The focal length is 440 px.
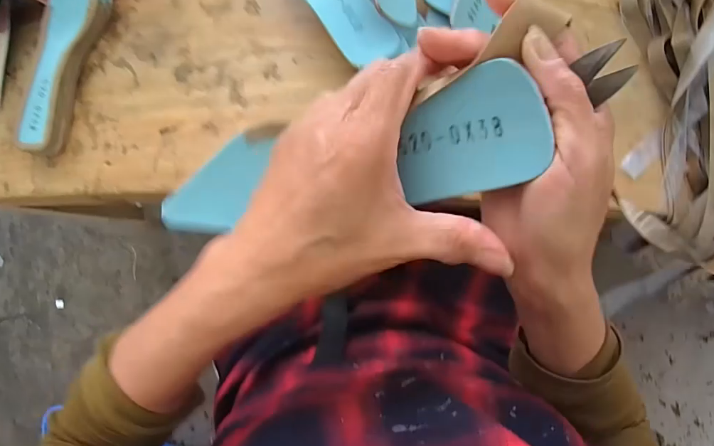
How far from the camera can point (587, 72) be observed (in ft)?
0.56

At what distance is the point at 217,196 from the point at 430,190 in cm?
14.4

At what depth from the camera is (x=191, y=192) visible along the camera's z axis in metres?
0.28

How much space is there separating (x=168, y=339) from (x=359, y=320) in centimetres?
25.5

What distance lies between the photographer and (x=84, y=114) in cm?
39.6

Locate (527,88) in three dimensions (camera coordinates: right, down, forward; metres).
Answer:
(0.072, -0.057, 0.167)

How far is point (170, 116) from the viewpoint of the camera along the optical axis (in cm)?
39.6

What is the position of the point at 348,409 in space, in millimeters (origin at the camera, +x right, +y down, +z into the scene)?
(-4, 100, 221)

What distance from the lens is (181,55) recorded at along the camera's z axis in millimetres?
399

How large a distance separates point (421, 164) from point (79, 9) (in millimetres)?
403

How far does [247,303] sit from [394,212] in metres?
0.08

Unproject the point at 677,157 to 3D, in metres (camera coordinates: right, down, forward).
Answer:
(0.357, -0.078, 0.387)

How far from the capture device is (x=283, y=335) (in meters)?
0.42

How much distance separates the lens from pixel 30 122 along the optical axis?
36.1 centimetres

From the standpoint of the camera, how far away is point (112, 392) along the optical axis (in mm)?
211

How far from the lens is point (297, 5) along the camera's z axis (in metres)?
0.41
